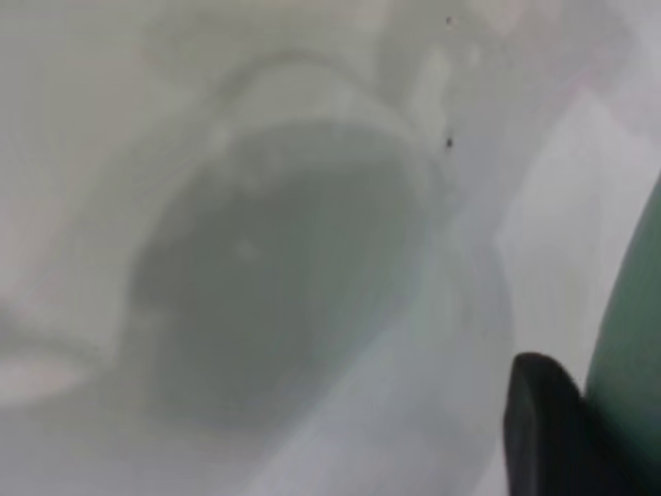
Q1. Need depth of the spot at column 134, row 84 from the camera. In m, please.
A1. 0.232 meters.

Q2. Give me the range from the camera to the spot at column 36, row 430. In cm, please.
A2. 19.9 centimeters.

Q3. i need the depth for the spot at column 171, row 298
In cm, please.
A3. 23.0 centimeters.

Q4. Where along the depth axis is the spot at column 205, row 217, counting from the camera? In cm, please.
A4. 24.2 centimeters.

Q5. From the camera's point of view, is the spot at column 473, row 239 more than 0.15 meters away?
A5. Yes.

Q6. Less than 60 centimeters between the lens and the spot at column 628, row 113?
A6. Yes.

